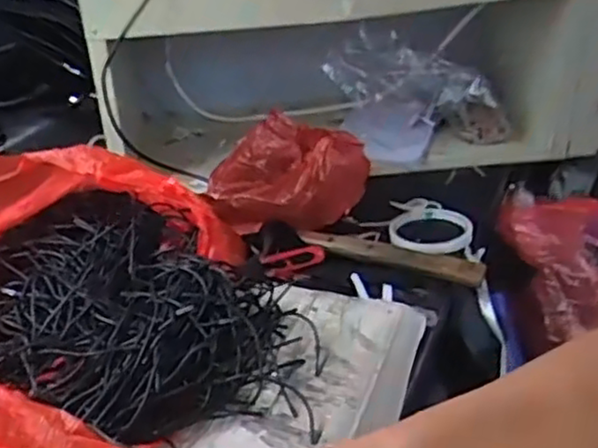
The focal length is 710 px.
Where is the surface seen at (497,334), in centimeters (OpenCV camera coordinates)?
(19.4, 10.9, 72.0)

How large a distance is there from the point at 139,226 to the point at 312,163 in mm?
188

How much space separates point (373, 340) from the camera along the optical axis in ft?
1.963

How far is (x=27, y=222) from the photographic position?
0.692 meters

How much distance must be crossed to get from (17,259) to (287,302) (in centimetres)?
25.8

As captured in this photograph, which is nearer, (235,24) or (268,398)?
(268,398)

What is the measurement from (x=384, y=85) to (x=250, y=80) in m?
0.207

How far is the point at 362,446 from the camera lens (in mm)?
345

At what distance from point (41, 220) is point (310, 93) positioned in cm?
53.6

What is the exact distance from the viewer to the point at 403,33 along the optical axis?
907 millimetres

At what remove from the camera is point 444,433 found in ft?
1.164

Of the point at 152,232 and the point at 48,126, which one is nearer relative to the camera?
the point at 152,232

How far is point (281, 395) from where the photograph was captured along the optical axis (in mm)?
536

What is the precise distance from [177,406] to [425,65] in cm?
62.9

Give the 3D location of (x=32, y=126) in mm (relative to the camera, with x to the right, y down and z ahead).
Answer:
(-385, -141, 986)

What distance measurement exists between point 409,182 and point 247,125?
287 mm

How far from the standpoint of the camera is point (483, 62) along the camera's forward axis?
950 mm

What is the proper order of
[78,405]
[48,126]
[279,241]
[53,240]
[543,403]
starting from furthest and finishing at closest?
[48,126] > [279,241] > [53,240] > [78,405] > [543,403]

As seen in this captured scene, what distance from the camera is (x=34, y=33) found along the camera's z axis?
1.025 m

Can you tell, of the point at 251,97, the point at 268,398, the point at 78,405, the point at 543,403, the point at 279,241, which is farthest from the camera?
the point at 251,97

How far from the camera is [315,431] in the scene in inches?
20.10

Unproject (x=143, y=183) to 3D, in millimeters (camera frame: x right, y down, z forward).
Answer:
(-147, -38, 657)

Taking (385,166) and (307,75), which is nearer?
(385,166)
